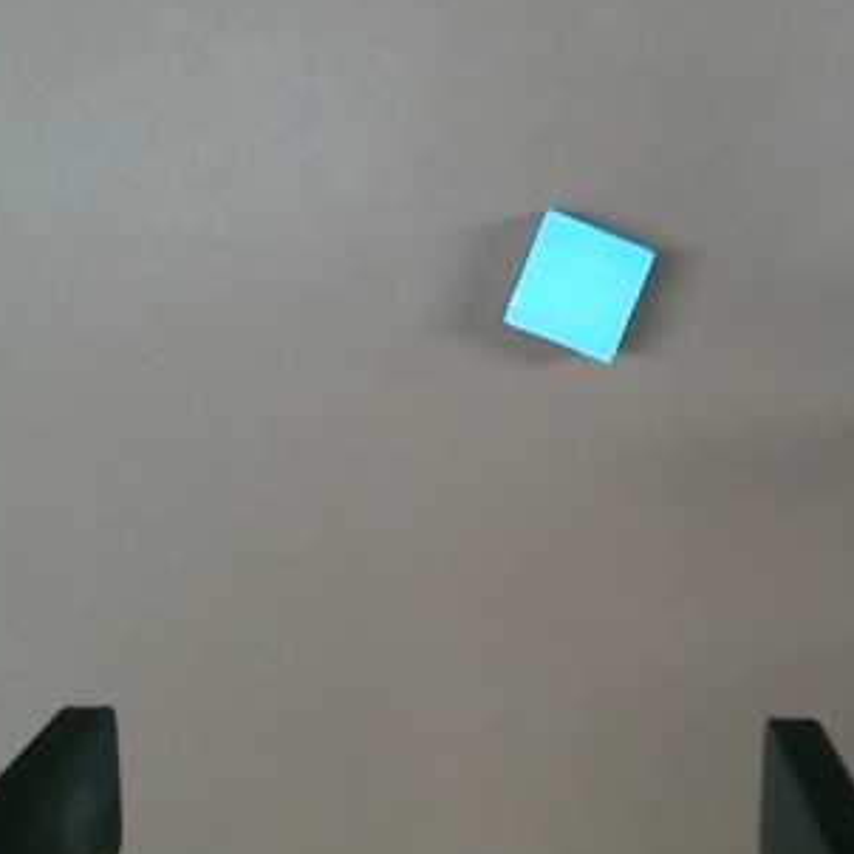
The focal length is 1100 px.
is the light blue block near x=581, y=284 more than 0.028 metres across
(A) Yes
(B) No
A
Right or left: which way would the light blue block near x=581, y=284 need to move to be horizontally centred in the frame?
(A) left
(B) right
A
